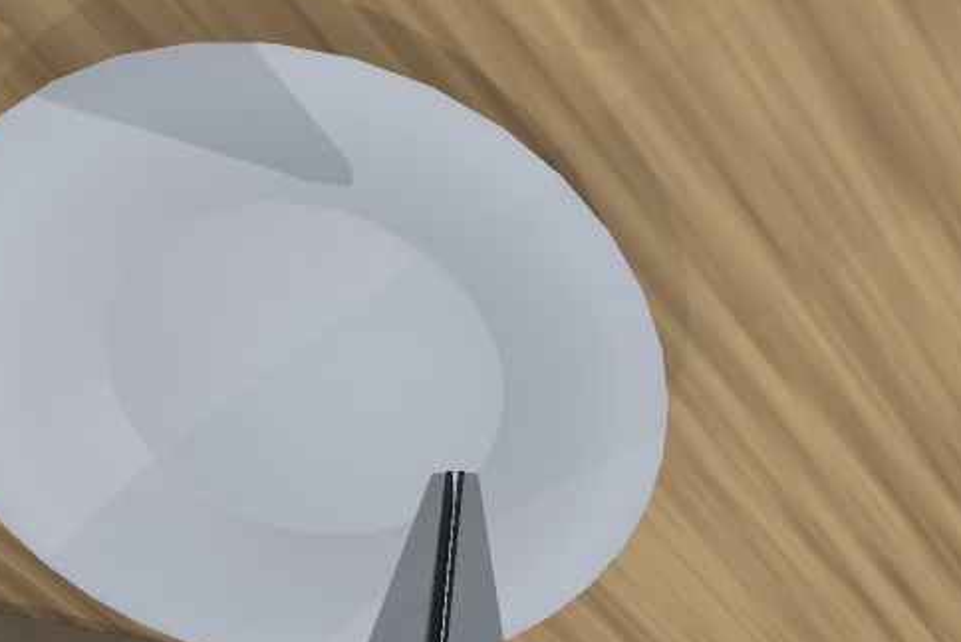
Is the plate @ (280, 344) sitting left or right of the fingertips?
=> left
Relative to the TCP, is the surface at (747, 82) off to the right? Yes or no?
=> yes
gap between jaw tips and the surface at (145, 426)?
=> around 11.0 centimetres
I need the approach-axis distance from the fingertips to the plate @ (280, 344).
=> around 6.4 centimetres
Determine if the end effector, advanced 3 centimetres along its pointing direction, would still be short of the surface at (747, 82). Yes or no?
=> yes
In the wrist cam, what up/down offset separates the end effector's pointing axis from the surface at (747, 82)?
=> up 3.9 centimetres
